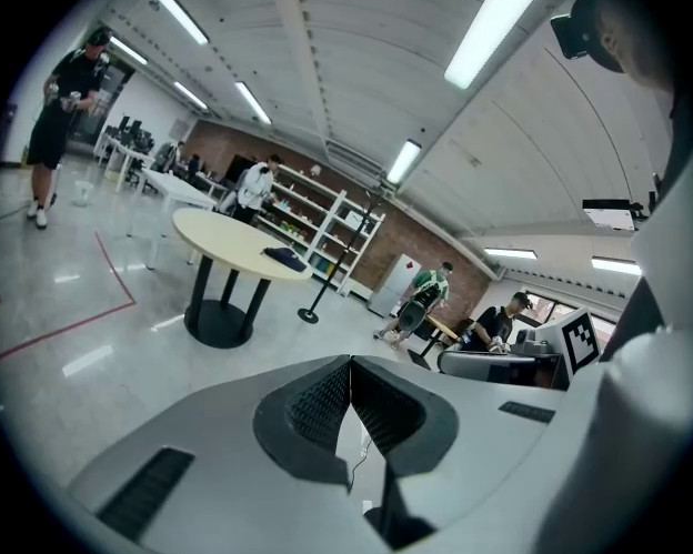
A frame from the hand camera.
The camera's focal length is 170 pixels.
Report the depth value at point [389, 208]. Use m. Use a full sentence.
The distance from the camera to point [389, 208] is 3.88 metres.
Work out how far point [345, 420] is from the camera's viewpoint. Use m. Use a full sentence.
From where the picture was taken, point [345, 420] is about 1.00 metres away.
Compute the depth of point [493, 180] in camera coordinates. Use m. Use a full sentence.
Point [493, 180] appears at a camera distance of 1.61 metres.
